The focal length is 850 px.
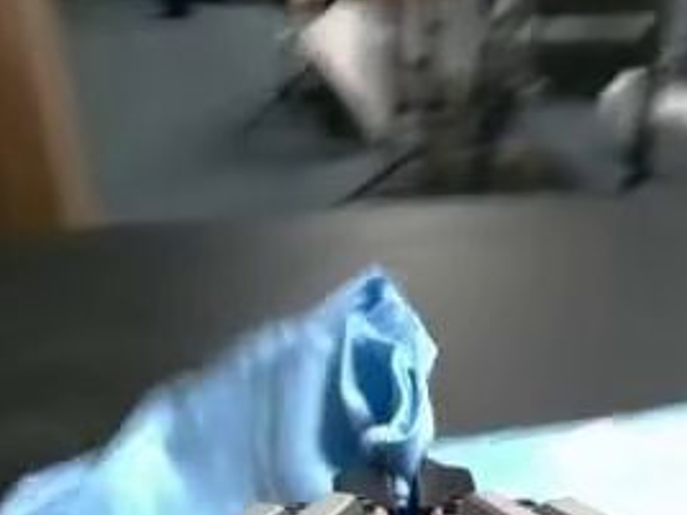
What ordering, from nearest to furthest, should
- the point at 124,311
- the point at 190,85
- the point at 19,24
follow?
the point at 124,311 < the point at 19,24 < the point at 190,85

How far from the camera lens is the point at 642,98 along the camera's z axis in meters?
2.338

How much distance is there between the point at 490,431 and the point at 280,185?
8.211 ft

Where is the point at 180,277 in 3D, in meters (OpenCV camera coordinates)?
(-0.097, 0.013, 0.505)

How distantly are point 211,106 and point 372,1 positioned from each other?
84.7 cm

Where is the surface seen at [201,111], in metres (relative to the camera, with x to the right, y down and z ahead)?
(-0.605, -0.621, 3.638)

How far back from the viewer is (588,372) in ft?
1.330

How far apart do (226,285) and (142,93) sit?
365.0 cm

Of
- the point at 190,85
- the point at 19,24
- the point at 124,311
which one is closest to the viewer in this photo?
the point at 124,311

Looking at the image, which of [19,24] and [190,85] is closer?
[19,24]

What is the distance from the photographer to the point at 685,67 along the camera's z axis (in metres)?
2.925

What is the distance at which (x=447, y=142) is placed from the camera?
2592 mm

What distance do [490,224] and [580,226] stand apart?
60 mm

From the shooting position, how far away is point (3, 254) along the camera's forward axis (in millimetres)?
537

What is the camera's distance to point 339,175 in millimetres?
2913

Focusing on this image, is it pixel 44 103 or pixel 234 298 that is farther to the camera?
pixel 44 103

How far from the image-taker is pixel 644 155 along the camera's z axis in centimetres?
240.2

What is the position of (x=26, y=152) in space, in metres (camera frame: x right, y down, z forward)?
(-0.375, -0.124, 1.013)

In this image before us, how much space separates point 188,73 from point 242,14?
5.001ft

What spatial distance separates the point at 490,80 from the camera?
7.153 feet

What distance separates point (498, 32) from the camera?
2.100m

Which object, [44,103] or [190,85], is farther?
[190,85]

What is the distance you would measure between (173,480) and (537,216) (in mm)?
353
